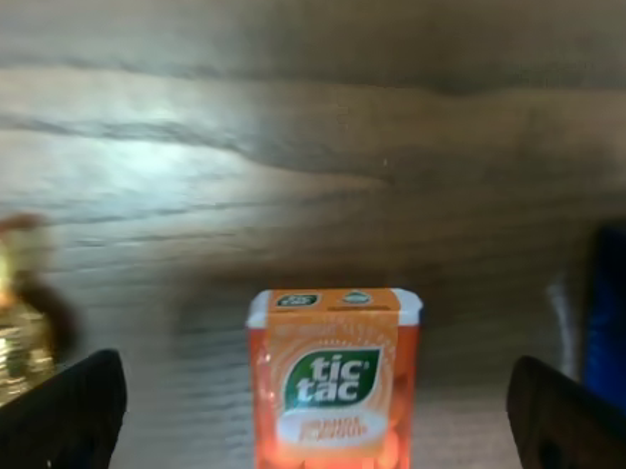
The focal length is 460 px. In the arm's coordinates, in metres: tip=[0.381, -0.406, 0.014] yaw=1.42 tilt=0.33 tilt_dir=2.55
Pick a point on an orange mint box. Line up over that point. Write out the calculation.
Orange mint box: at (335, 377)
Where the gripper would land: (307, 384)
Offset right in the picture ≈ 0.006 m
Offset up in the picture ≈ 0.003 m
Picture right, in the arm's axes = (cos(yaw), sin(yaw)) = (cos(1.42), sin(1.42)) = (0.150, 0.989)
Picture up, in the arm's axes = (-sin(yaw), cos(yaw)) = (-0.989, 0.150)
Move = offset right * picture right + offset up * picture up = 0.006 * (0.150, 0.989) + 0.003 * (-0.989, 0.150) = (-0.002, 0.006) m
New position = tip + move = (0.381, -0.406) + (-0.002, 0.006) = (0.379, -0.400) m
Distance to move = sqrt((-0.002)^2 + 0.006^2) = 0.006 m
Already lined up (within 0.02 m)? 0.006 < 0.02, so yes
